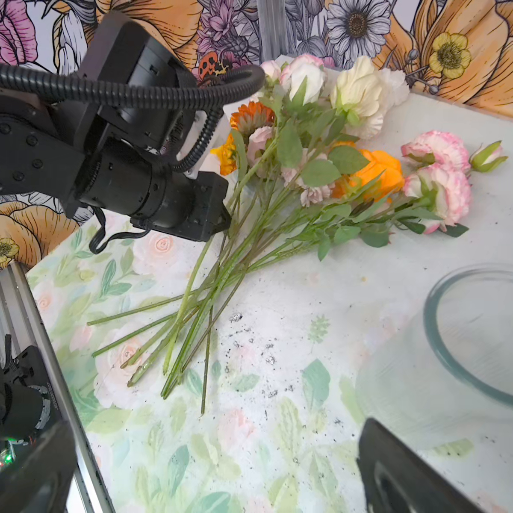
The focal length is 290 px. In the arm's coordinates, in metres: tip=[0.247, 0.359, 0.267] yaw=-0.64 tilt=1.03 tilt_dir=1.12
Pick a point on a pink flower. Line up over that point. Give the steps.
Pink flower: pixel (439, 143)
Going straight down, the gripper lands at: (286, 447)
Offset right in the picture ~ 0.231 m
Offset up in the picture ~ 0.299 m
Picture right, in the arm's axes = (cos(yaw), sin(yaw)) = (cos(-0.64), sin(-0.64)) = (0.802, -0.597)
Picture up, in the arm's axes = (-sin(yaw), cos(yaw)) = (0.597, 0.802)
Move = offset right * picture right + offset up * picture up = 0.231 * (0.802, -0.597) + 0.299 * (0.597, 0.802) = (0.364, 0.102) m
Target = tip + move = (0.247, 0.359) + (0.364, 0.102) = (0.611, 0.461) m
Length of the move = sqrt(0.364**2 + 0.102**2) = 0.378 m
Lined up before moving (within 0.02 m)? 0.378 >= 0.02, so no
